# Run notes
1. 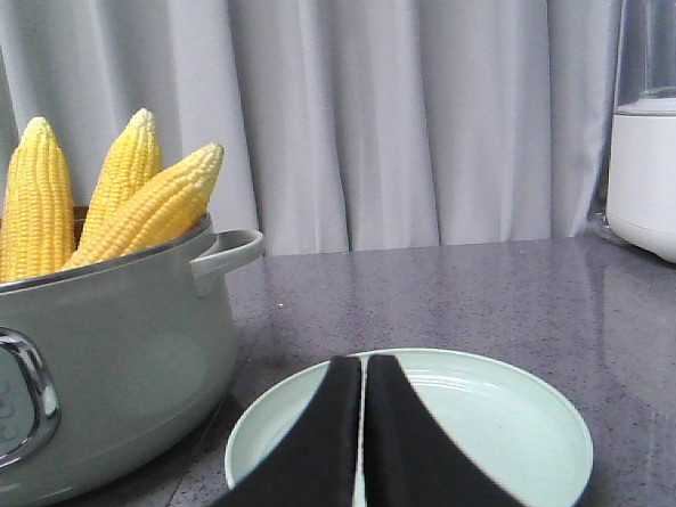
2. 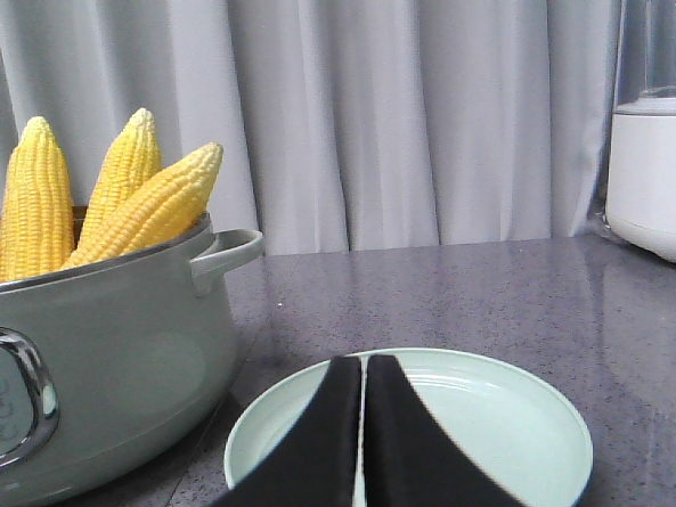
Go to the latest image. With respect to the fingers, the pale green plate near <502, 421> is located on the right.
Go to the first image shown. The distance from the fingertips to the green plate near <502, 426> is 24.8 cm.
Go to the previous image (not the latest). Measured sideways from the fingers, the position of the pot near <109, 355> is 13.2 cm to the left.
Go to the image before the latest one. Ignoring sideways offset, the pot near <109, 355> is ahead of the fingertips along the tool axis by 15.7 cm.
